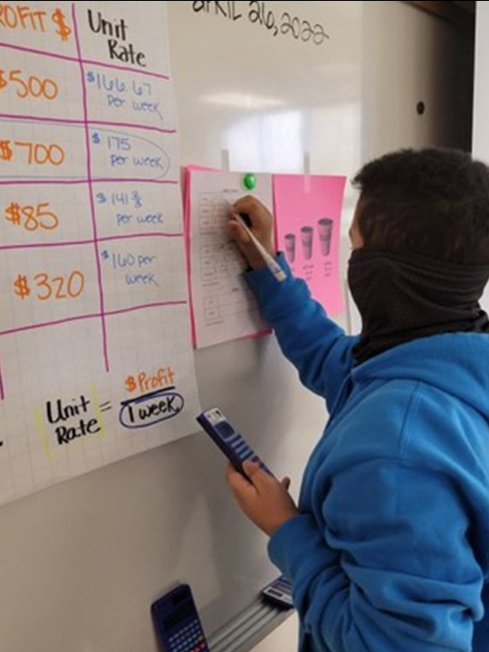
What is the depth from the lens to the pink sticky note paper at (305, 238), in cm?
97.2
